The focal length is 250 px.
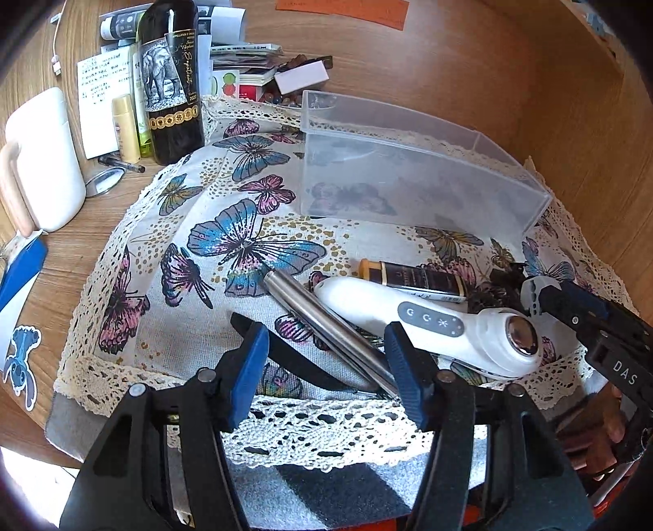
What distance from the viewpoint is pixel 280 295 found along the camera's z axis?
0.453ft

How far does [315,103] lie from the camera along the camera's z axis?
0.26m

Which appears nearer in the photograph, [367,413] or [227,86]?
[367,413]

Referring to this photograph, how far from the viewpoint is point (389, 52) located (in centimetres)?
29.9

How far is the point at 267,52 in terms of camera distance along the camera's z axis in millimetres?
220

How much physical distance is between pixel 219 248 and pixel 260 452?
129 mm

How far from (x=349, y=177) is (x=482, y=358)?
0.474 feet

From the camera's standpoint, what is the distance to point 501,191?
0.18m

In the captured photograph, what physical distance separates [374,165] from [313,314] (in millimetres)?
107

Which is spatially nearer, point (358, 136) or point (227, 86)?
point (358, 136)

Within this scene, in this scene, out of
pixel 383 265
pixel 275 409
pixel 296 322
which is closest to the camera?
pixel 275 409

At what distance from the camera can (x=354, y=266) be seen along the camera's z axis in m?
0.17

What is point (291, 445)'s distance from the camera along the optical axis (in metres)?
0.09

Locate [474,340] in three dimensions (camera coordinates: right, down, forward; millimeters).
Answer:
(82, 43, 117)

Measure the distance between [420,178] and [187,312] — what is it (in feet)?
0.59

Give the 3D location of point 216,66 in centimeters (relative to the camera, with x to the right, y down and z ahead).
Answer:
(-13.7, -24.5, 21.7)

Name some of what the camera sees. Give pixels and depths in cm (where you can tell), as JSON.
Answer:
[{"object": "steel cylinder", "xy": [327, 323], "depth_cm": 12.8}, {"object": "wine bottle", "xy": [172, 78], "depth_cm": 16.9}, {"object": "white mug", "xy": [41, 163]}, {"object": "gold cap", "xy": [365, 270], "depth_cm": 15.7}, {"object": "butterfly cloth", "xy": [172, 229], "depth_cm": 15.7}, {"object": "clear plastic bin", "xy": [408, 172]}]

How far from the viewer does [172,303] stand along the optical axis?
0.12 m
